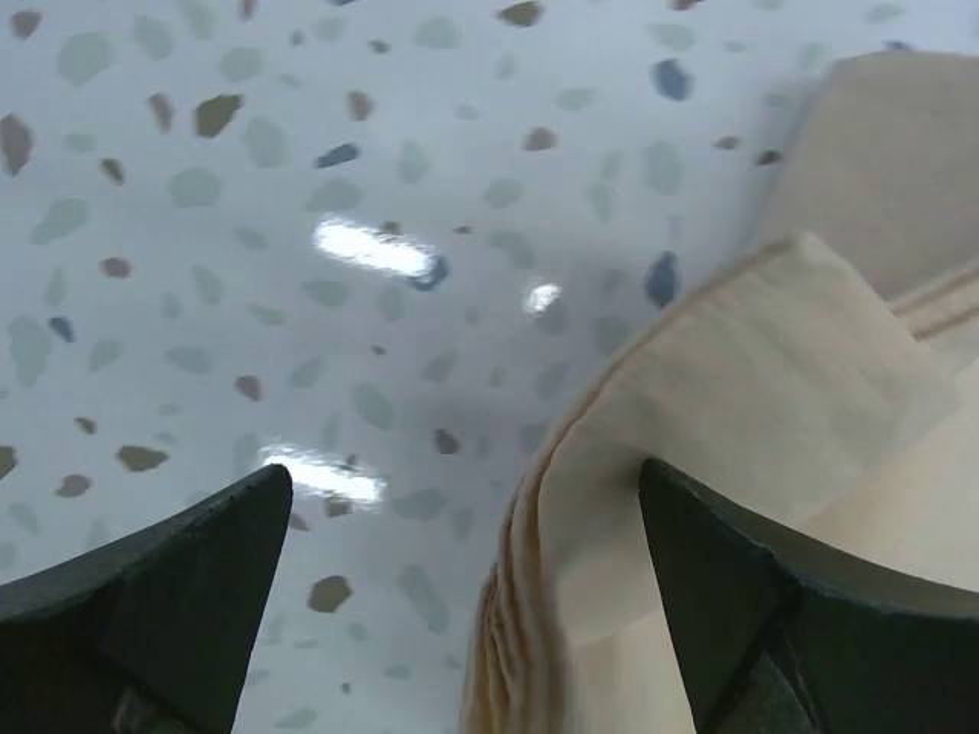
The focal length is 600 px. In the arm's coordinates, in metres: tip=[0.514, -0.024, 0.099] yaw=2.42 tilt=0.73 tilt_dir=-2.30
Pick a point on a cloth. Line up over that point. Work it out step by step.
Cloth: pixel (797, 390)
Where the gripper would land: (473, 409)
Error right in the image ≈ 0.084 m
Error up in the image ≈ 0.019 m
Image right, in the arm's axes = (cos(yaw), sin(yaw)) = (cos(2.42), sin(2.42)) = (-0.751, 0.661)
Image up, in the arm's axes = (-sin(yaw), cos(yaw)) = (-0.661, -0.751)
Move = error right * image right + error up * image up = 0.084 * (-0.751, 0.661) + 0.019 * (-0.661, -0.751) = (-0.076, 0.041) m
Target = tip + move = (0.514, -0.024) + (-0.076, 0.041) = (0.438, 0.017) m
Length of the move = sqrt((-0.076)^2 + 0.041^2) = 0.086 m
Lined up already (within 0.02 m)? 0.086 >= 0.02, so no
